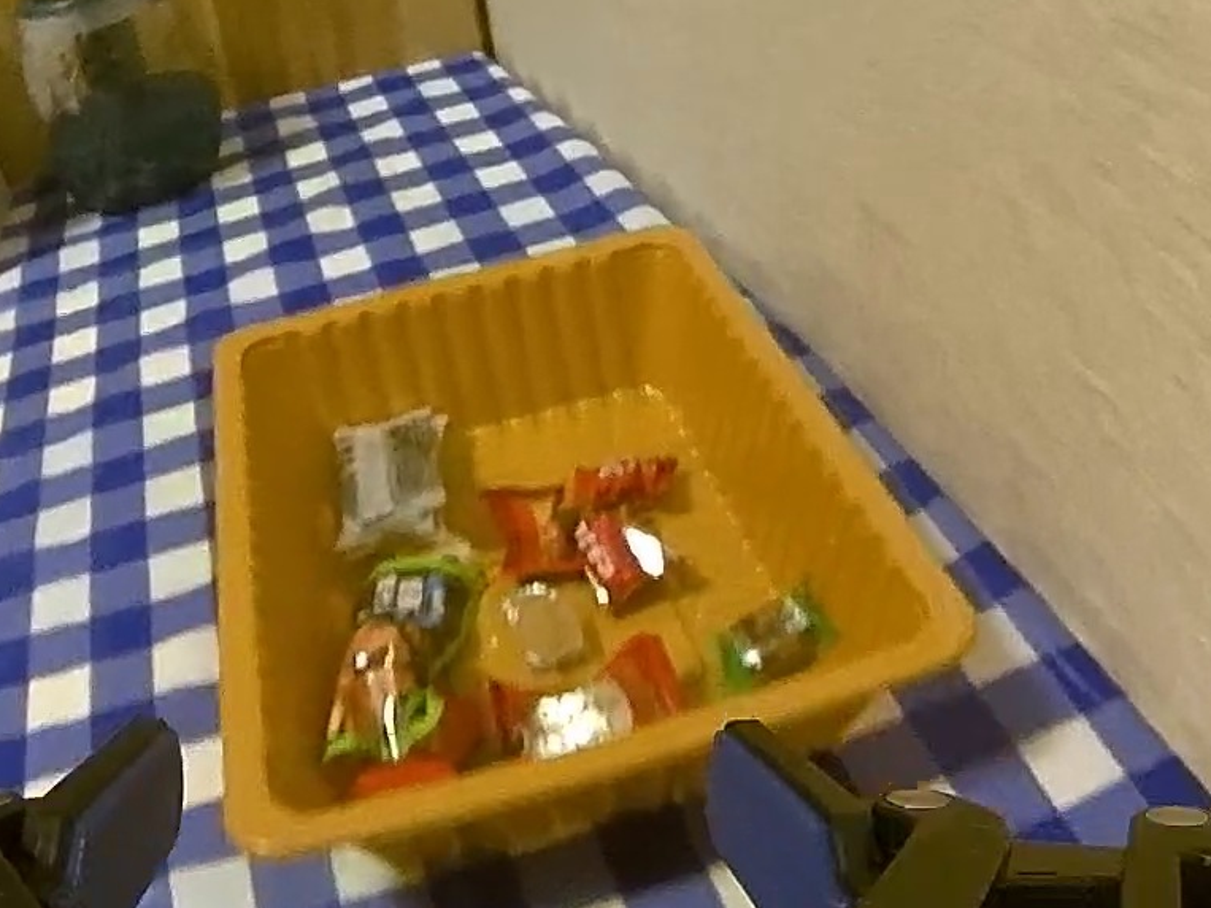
Prompt: The orange basket located at <602, 351> width? Answer in cm. Number only.
Response: 21.6

Prompt: Measure the straight-line distance from the small red candy wrapper located at <637, 480> to the orange basket located at <602, 351>. Answer in cm. Number only.
Response: 8.3

